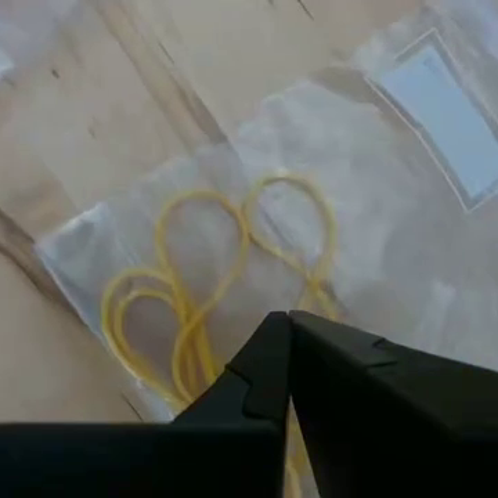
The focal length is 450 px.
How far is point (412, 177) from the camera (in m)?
0.135
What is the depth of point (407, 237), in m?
0.134
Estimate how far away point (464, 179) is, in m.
0.137
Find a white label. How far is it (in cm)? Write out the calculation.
Location: (421, 83)
Edge pixels: (404, 61), (493, 188)
Span in pixels = √((493 - 404)² + (188 - 61)²) = 155 px
Actual span ≈ 4.8 cm
Depth = focal length × actual span / span in pixels = 450 × 4.8 / 155 = 13.9 cm
